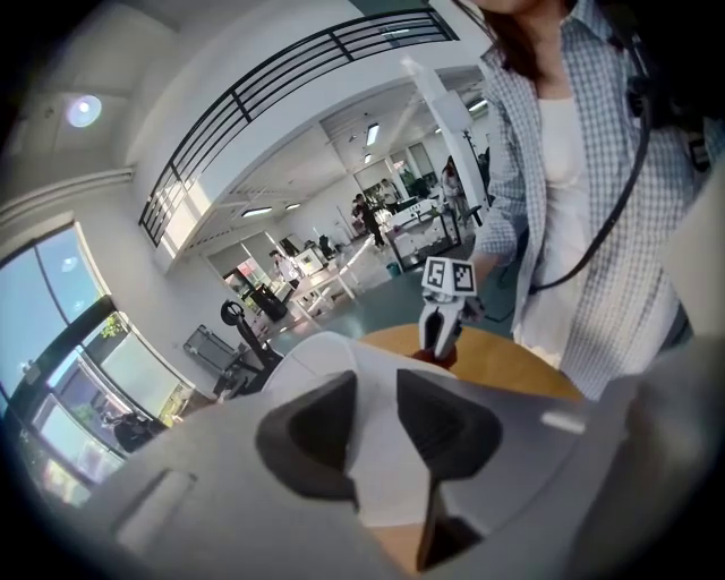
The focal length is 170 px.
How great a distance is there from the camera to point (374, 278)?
2.839m

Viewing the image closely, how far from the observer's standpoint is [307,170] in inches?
123.94

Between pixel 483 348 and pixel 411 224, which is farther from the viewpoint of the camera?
pixel 411 224

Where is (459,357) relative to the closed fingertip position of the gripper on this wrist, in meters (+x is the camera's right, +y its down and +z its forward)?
(0.236, 0.135, 0.303)

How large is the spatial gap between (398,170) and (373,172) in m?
0.739

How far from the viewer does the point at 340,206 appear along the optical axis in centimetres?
486.7

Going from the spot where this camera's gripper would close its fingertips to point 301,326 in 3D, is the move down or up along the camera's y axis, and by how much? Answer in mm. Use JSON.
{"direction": "down", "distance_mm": 615}

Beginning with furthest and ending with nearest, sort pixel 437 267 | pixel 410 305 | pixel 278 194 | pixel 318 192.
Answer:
pixel 318 192 > pixel 278 194 > pixel 410 305 > pixel 437 267

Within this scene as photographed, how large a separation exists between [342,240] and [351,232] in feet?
1.248

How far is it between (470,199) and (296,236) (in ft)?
16.181

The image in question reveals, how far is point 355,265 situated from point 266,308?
235.2cm

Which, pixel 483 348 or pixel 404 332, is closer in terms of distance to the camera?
pixel 483 348

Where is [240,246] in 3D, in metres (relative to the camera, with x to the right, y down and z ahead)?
(-3.443, -1.117, 3.870)

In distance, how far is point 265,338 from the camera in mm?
3225

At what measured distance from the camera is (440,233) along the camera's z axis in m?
2.369

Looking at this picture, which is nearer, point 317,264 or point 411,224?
point 411,224

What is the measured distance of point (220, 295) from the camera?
2981mm

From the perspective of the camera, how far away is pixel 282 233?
5.049 meters

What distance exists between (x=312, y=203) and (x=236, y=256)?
2662 mm

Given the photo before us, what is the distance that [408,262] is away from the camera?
8.009ft

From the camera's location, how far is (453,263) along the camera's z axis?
28.4 cm

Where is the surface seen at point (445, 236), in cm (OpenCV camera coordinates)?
(109.5, -74.4, 226.9)

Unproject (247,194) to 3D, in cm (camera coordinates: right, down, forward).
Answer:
(-226.6, -174.8, 254.0)

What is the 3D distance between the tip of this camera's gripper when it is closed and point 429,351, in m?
0.234

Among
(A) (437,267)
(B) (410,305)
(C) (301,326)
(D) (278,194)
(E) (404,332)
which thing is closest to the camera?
(A) (437,267)

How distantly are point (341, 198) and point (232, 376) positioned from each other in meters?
5.170

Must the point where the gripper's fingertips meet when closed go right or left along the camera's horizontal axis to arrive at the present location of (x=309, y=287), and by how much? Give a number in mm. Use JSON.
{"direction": "left", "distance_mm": 915}
